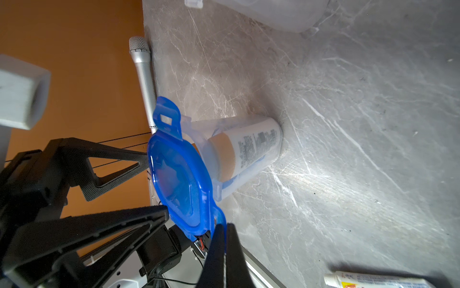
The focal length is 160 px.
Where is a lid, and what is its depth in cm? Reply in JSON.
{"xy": [181, 179], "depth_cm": 12.6}
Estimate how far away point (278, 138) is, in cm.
20.9
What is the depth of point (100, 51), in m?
0.455
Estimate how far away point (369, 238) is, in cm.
17.4
